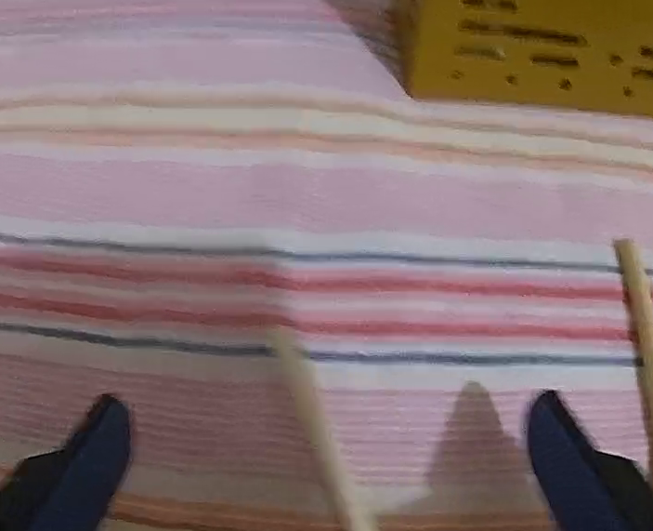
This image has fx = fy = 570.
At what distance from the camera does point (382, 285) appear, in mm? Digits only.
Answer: 158
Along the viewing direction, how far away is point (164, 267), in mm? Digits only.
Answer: 159
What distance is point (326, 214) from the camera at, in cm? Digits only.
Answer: 17.2
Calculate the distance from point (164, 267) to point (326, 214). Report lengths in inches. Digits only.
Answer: 2.0
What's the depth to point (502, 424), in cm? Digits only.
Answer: 13.5
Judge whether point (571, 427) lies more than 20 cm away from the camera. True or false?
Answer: false
